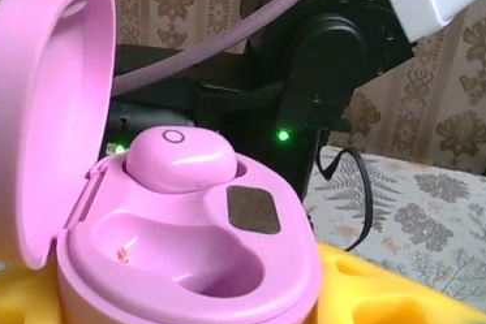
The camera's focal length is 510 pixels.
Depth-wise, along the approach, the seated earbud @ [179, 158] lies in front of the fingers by 0.6 cm.
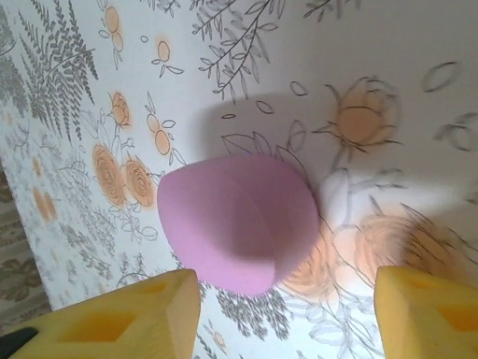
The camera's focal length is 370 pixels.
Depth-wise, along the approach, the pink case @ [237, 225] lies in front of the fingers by 0.9 cm.
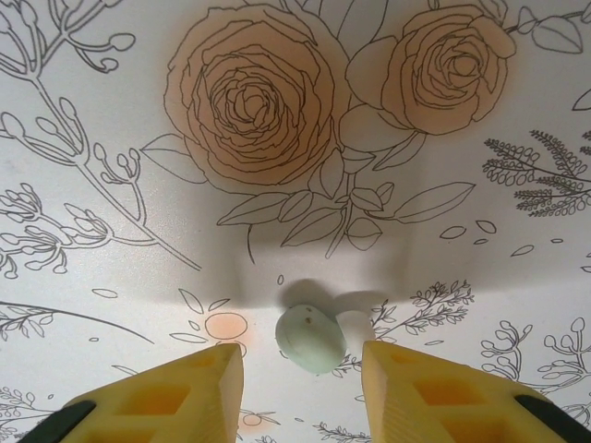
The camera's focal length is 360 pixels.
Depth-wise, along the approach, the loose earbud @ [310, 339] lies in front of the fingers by 0.6 cm.
